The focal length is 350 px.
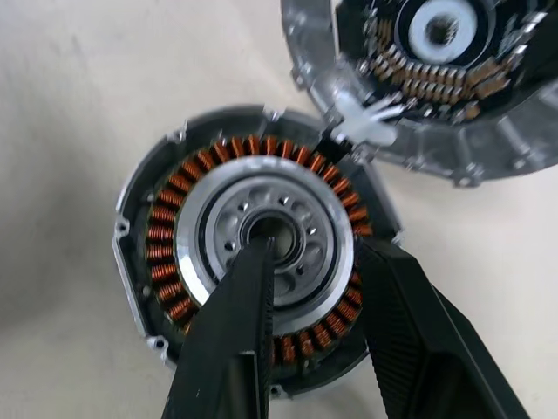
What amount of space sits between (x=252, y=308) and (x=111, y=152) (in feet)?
0.321

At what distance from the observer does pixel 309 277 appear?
11.6 centimetres

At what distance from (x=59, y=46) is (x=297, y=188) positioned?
113 mm

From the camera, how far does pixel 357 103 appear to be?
11.6 centimetres

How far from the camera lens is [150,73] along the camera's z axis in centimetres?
14.5

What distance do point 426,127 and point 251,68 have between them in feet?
0.289

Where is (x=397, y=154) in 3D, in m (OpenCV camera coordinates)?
(0.042, -0.019, 0.120)

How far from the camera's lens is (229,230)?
0.365ft

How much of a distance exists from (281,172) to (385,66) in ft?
0.157

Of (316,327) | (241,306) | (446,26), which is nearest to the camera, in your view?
(241,306)

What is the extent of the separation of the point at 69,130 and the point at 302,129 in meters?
0.088

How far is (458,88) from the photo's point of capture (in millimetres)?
99

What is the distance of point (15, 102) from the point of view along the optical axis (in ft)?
0.415

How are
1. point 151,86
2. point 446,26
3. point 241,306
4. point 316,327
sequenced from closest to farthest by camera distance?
point 241,306 < point 446,26 < point 316,327 < point 151,86

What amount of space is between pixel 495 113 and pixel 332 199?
0.056 meters

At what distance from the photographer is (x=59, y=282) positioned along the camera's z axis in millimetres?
113

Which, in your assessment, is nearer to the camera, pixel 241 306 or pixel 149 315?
pixel 241 306

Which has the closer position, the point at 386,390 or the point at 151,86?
the point at 386,390

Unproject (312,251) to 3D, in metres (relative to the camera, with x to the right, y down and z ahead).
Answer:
(0.012, 0.014, 0.118)

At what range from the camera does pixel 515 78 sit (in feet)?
0.293

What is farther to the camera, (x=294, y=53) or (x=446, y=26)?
(x=294, y=53)

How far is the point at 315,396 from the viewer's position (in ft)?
0.397

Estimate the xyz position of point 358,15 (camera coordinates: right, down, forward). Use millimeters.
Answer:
(24, -57, 100)
